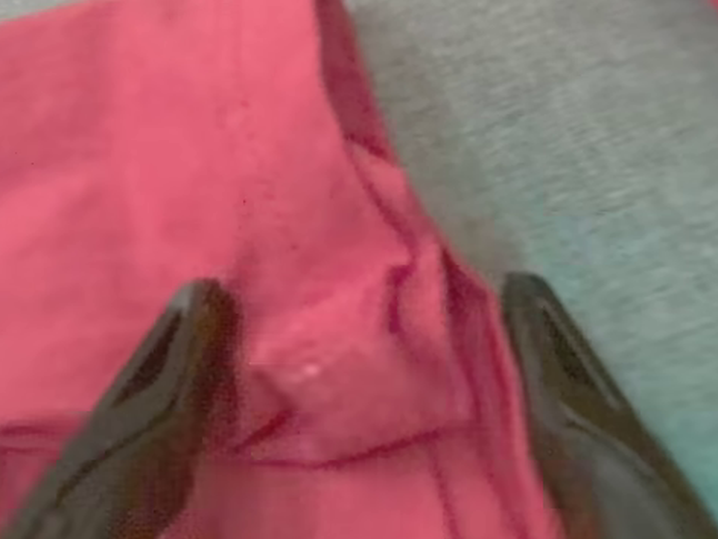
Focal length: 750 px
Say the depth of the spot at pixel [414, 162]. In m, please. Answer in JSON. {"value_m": 0.110}
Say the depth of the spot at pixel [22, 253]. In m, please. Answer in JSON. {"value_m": 0.106}
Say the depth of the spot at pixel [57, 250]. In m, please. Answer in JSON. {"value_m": 0.106}
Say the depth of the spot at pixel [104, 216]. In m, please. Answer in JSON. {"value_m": 0.108}
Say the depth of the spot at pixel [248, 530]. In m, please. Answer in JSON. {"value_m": 0.090}
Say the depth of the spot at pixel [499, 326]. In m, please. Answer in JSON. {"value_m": 0.093}
